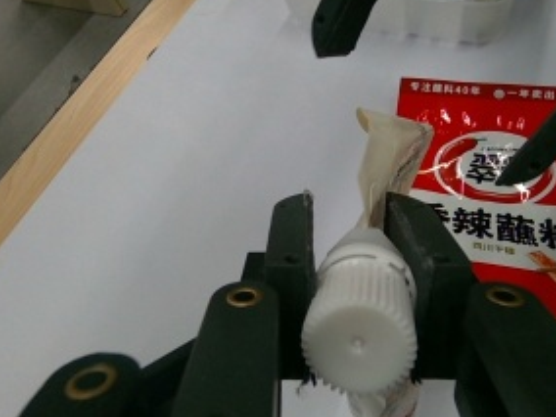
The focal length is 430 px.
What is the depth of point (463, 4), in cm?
35.0
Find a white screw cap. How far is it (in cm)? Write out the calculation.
Location: (359, 310)
Edges: (308, 311), (412, 311)
Apparent span = 412 − 308 = 104 px
True span ≈ 1.9 cm
Distance from the camera = focal length × true span / apparent span = 430 × 1.9 / 104 = 7.9 cm
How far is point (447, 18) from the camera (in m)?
0.368
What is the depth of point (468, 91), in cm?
34.2
